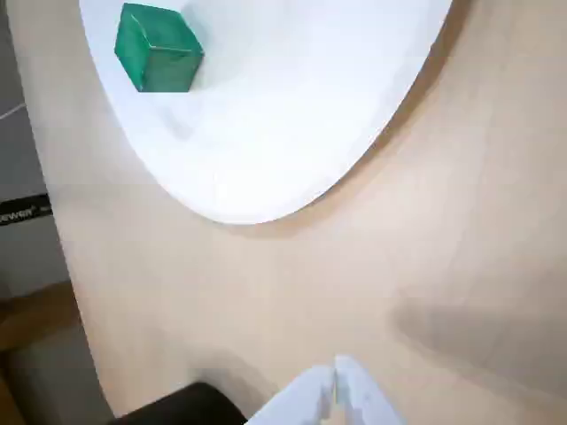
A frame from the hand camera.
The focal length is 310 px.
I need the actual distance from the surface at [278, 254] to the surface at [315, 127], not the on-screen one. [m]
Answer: About 0.060 m apart.
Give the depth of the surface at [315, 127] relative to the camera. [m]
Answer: Estimated at 0.109 m.
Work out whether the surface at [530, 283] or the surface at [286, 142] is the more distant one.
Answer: The surface at [286, 142] is further away.
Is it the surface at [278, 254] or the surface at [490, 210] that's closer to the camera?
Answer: The closer one is the surface at [490, 210].
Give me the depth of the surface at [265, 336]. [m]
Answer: That's 0.170 m.
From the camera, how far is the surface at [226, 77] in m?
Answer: I'd say 0.129 m.
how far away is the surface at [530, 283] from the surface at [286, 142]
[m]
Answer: Roughly 0.089 m.
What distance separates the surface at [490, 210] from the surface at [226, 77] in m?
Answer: roughly 0.107 m
